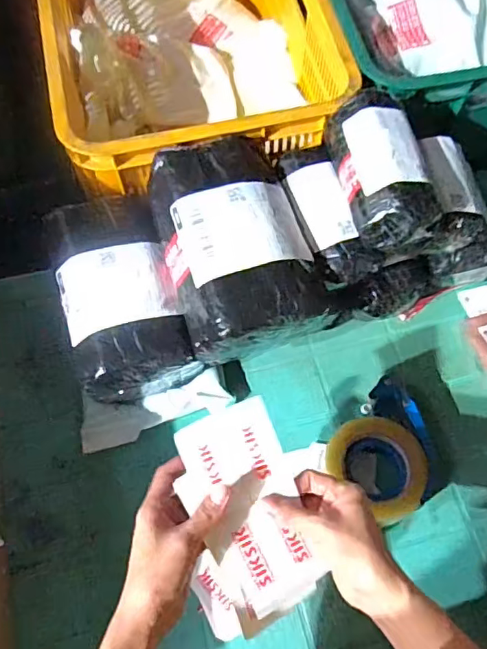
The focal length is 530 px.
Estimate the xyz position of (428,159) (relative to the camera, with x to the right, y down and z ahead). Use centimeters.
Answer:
(20.9, -18.5, 61.2)

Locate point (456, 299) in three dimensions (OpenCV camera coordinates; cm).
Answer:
(28.9, -3.2, 72.0)

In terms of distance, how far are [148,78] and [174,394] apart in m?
0.488

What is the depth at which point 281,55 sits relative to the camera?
2.807 feet

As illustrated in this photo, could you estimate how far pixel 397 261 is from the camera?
25.26 inches

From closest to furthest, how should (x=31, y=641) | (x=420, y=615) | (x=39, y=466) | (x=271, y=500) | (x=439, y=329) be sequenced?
(x=420, y=615) < (x=271, y=500) < (x=31, y=641) < (x=39, y=466) < (x=439, y=329)

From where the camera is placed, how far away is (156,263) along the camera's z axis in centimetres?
61.9

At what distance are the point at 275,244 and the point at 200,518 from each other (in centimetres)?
28.3

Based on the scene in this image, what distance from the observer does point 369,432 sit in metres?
0.592

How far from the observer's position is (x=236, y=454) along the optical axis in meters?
0.457

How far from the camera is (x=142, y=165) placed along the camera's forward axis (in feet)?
2.113

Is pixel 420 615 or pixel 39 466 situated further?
pixel 39 466

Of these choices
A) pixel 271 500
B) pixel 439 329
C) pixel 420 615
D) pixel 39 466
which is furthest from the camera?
pixel 439 329

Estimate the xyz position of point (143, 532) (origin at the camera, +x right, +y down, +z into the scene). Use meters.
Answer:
(-0.083, 0.173, 0.422)

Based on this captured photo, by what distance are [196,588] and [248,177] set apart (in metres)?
0.462

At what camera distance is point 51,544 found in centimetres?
59.1

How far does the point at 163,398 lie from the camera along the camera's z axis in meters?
0.659

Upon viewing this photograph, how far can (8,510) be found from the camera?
612mm

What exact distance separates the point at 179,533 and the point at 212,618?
213 millimetres

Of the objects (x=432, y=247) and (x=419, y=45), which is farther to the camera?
(x=419, y=45)

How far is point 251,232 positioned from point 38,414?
1.200ft

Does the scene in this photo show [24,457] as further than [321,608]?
Yes

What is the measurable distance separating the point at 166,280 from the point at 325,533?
0.334 meters
